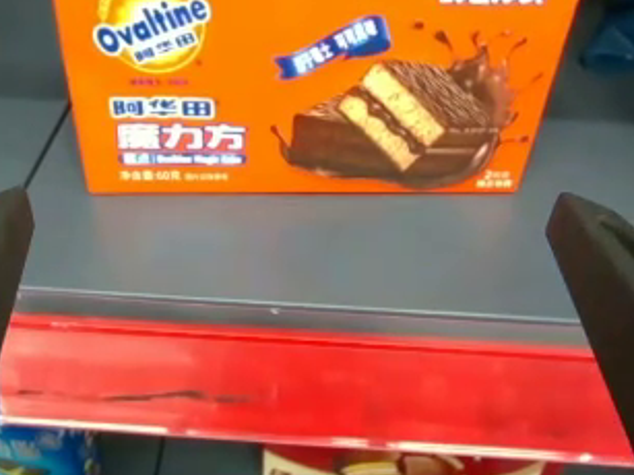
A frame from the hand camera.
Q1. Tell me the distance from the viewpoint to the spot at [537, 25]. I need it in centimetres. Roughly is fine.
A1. 24 centimetres, roughly.

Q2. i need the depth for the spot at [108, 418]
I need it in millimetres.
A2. 236 millimetres from the camera.

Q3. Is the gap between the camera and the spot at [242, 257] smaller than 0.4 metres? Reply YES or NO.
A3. YES

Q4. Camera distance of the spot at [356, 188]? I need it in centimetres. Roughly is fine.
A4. Depth: 28 centimetres.

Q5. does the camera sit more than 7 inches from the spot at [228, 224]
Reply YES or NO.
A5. YES

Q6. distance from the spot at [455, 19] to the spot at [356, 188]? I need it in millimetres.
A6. Estimated: 76 millimetres.

